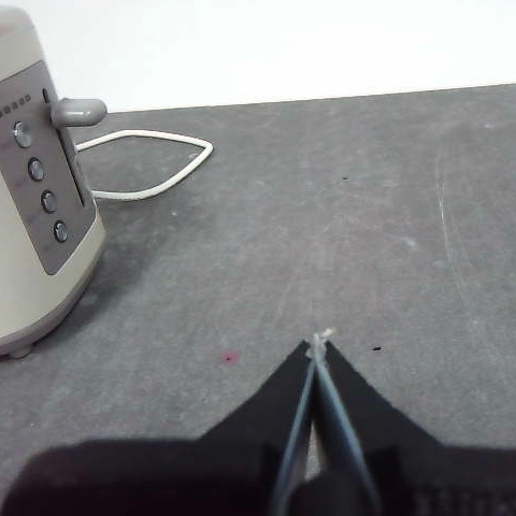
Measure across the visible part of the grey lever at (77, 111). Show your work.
Real size ≈ 1.6 cm
Edge pixels: (77, 99), (79, 126)
Size in the image = √((79 − 77)² + (126 − 99)²) = 27 px
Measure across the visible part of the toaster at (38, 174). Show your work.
Real size ≈ 18.2 cm
Edge pixels: (37, 339), (39, 42)
Size in the image = √((39 − 37)² + (339 − 42)²) = 297 px
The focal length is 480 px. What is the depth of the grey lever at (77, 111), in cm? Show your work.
Depth = focal length × real size / size in the image = 480 × 1.6 / 27 = 28.4 cm
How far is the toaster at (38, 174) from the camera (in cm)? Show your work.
Depth = focal length × real size / size in the image = 480 × 18.2 / 297 = 29.4 cm
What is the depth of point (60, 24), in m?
0.657
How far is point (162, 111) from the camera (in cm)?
71.2
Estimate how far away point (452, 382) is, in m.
0.271
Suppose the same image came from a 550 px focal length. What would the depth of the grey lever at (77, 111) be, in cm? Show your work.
Depth = focal length × real size / size in the image = 550 × 1.6 / 27 = 32.6 cm
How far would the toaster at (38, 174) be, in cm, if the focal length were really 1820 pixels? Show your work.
Depth = focal length × real size / size in the image = 1820 × 18.2 / 297 = 111.5 cm
